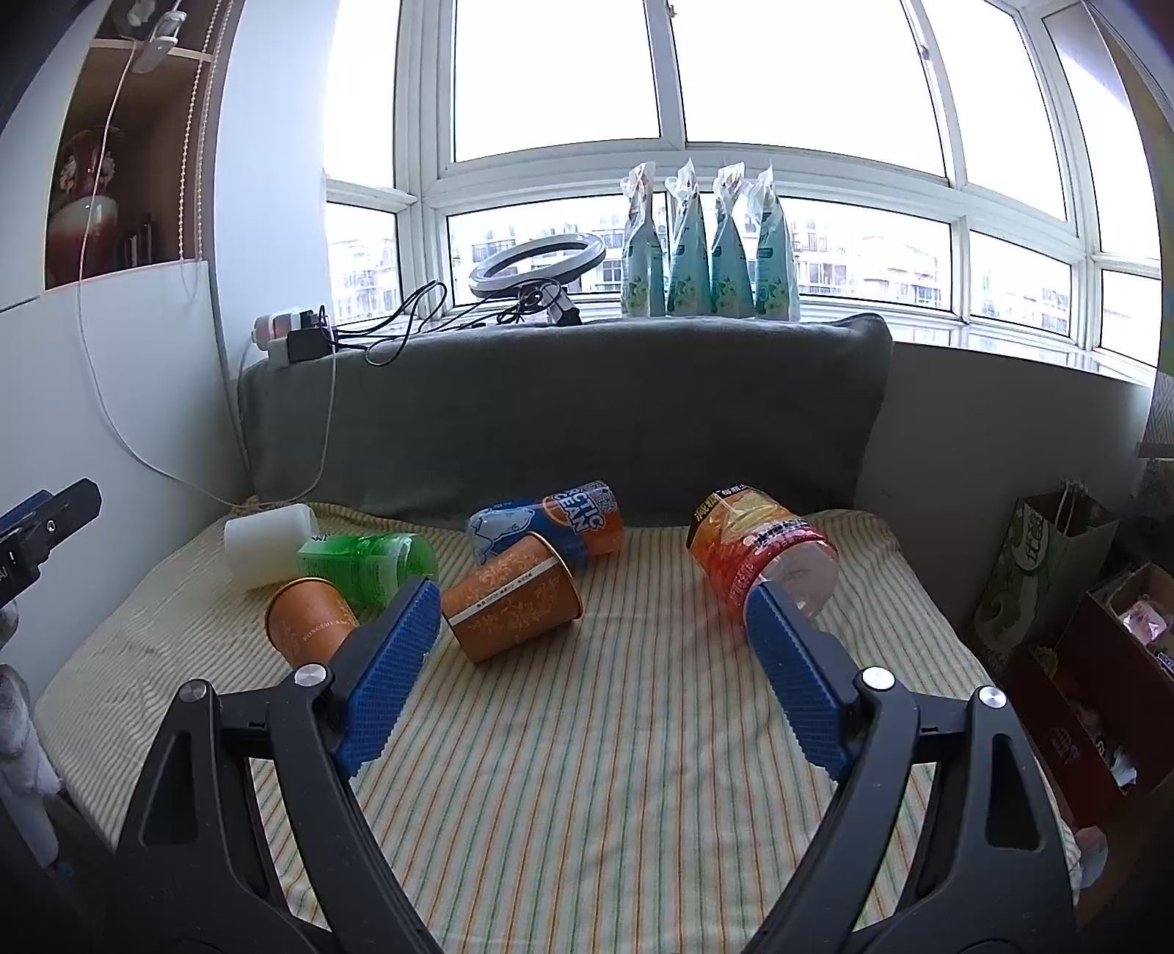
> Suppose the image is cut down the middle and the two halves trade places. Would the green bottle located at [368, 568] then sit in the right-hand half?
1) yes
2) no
1) yes
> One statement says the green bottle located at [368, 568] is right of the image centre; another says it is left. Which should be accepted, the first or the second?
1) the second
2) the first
1) the second
